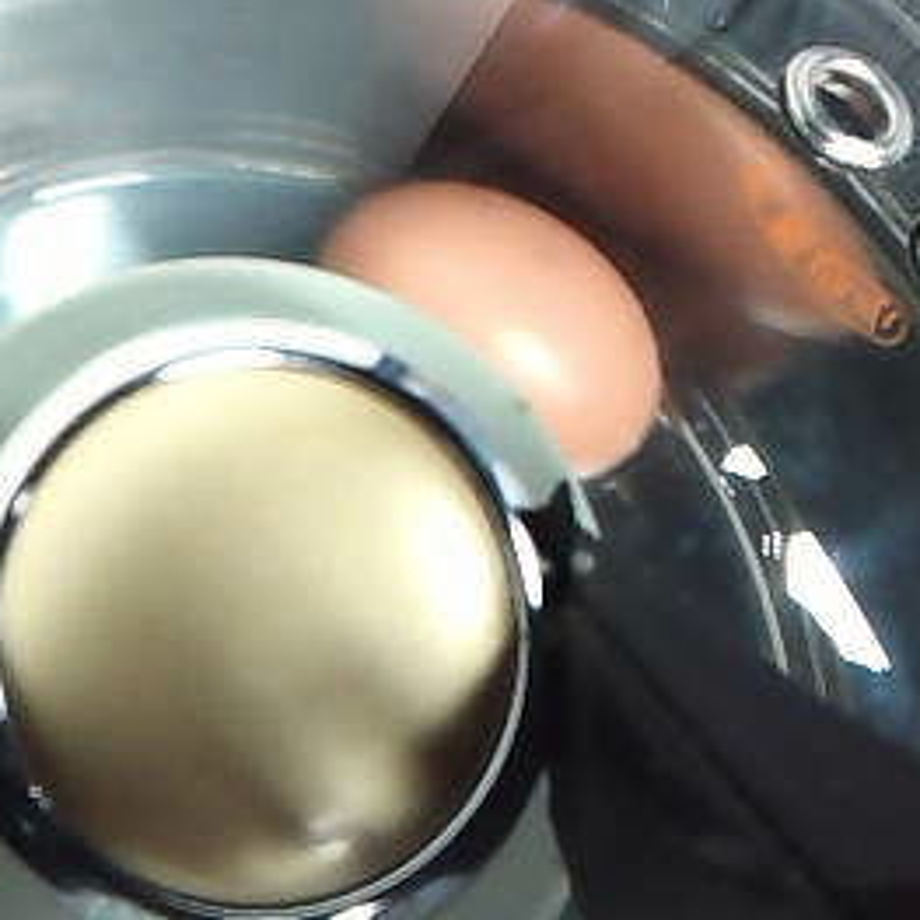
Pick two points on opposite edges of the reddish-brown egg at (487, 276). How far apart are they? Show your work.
Real size ~ 5.2 cm
Endpoints: (385, 190), (656, 418)
Apparent size = sqrt((656 - 385)**2 + (418 - 190)**2) = 354 px
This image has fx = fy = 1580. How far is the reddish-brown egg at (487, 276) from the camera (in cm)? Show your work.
Distance from the camera = focal length * real size / apparent size = 1580 * 5.2 / 354 = 23.2 cm
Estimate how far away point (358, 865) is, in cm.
10.5
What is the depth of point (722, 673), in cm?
10.1
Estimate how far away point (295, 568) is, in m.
0.11
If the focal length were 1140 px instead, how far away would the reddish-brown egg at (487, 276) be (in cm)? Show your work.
Distance from the camera = focal length * real size / apparent size = 1140 * 5.2 / 354 = 16.7 cm
